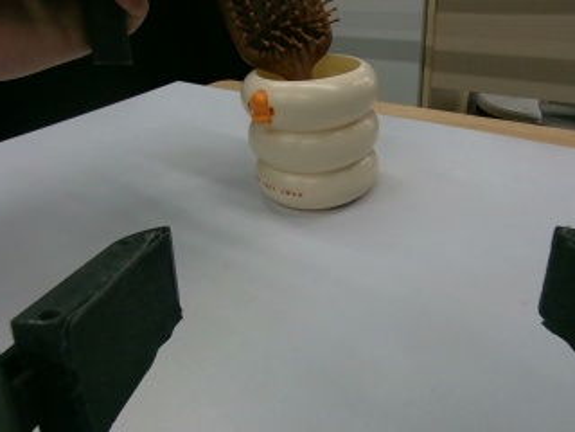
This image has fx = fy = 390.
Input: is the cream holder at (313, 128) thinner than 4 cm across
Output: No.
